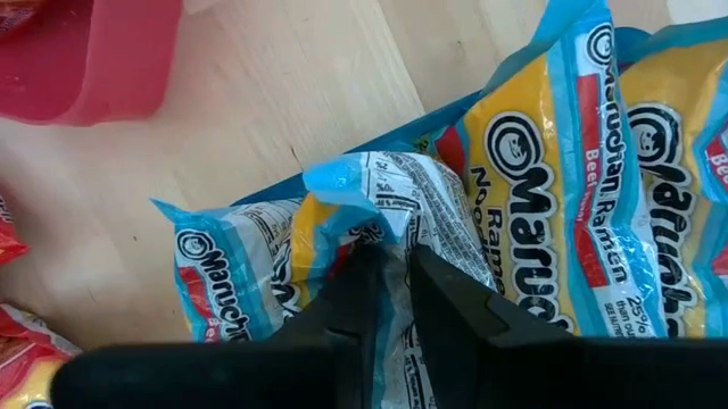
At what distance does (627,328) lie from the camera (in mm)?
105

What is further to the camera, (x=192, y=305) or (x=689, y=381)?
(x=192, y=305)

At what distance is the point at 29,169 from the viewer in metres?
0.196

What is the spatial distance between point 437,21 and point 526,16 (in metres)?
0.047

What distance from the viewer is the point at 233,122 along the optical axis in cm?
19.6

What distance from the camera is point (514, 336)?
6.0 cm

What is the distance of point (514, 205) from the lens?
0.374 ft

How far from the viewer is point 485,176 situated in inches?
4.76

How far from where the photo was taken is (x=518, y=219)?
0.373 ft

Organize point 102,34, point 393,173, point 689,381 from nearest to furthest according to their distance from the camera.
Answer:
1. point 689,381
2. point 393,173
3. point 102,34

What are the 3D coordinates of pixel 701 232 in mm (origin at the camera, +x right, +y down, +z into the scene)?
(101, 8, 109)

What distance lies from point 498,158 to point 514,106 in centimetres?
1.6

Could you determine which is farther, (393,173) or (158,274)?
(158,274)

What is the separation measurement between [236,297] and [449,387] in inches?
2.55

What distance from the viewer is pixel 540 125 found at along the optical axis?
0.104 meters

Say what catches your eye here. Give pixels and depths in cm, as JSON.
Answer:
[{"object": "light-blue packet", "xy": [375, 205], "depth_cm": 9.7}]

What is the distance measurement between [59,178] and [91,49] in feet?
0.305

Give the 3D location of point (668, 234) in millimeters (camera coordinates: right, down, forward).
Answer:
(94, 9, 114)
